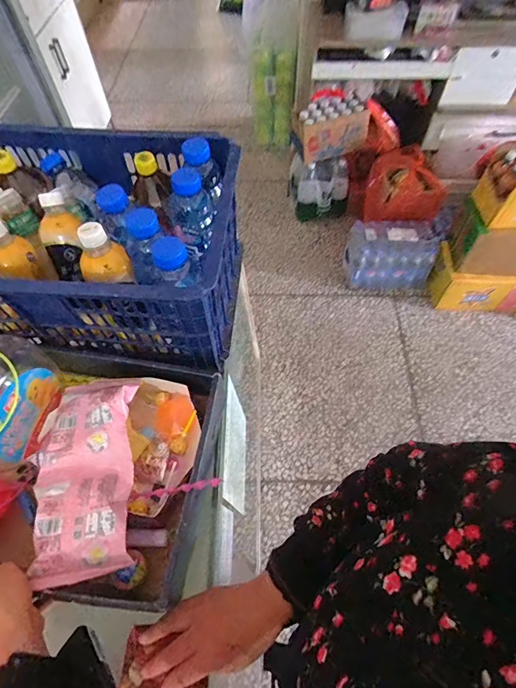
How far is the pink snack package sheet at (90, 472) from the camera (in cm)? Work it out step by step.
Opposite edges: (88, 383), (80, 582)
Physical span ≈ 24.5 cm
Span in pixels = √((88 − 80)² + (582 − 383)²) = 199 px
Focal length ≈ 370 px
Distance from the camera = focal length × physical span ÷ span in pixels = 370 × 24.5 ÷ 199 = 45.6 cm
